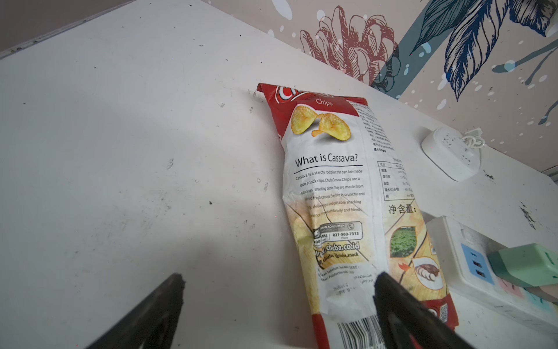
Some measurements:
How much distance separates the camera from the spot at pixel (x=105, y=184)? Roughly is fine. Looks like 17 cm.
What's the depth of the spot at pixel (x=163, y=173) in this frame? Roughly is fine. About 19 cm from the camera.
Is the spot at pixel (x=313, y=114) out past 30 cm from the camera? No
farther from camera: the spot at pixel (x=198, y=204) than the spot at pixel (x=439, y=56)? No
